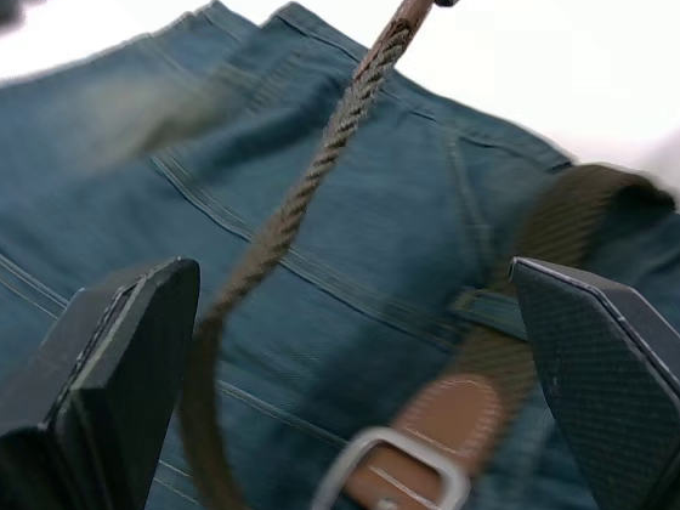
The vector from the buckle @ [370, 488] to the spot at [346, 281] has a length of 9.4 centimetres.
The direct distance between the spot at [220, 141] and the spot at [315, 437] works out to 18.4 centimetres.
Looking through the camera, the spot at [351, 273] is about 22.1 centimetres away.
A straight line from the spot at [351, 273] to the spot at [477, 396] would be 8.3 centimetres long.
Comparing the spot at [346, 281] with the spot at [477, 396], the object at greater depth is the spot at [346, 281].
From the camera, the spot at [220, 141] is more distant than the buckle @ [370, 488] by 13.8 centimetres.
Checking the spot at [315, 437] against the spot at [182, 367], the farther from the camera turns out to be the spot at [315, 437].
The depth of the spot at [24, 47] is 42.6 centimetres.
